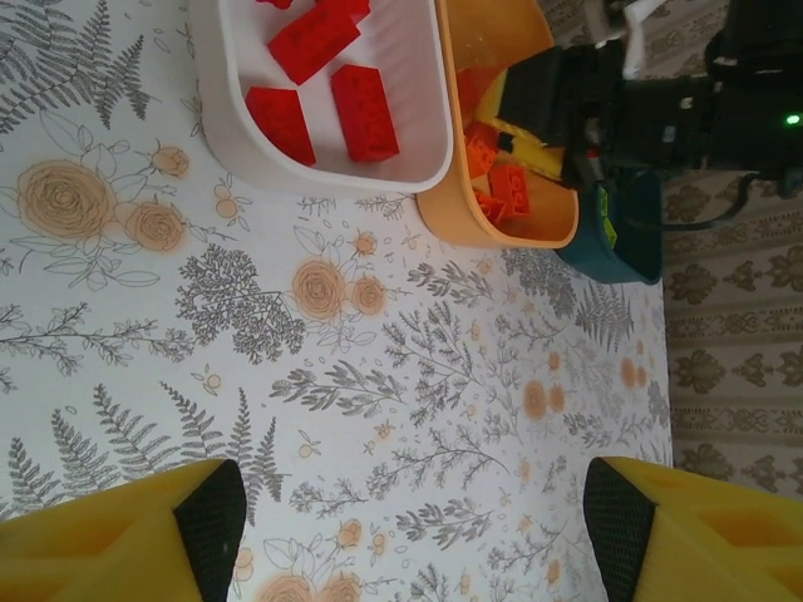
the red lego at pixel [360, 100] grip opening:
0.036 m
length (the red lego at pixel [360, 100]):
0.068 m
